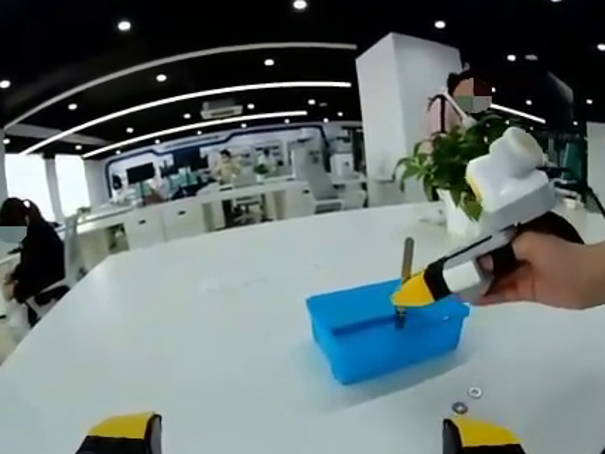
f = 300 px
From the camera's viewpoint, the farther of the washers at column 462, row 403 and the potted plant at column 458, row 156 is the potted plant.
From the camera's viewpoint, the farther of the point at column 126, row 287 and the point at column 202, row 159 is the point at column 202, row 159.
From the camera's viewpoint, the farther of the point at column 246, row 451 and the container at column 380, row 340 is the container at column 380, row 340.
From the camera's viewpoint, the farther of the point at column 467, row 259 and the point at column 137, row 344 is the point at column 137, row 344.
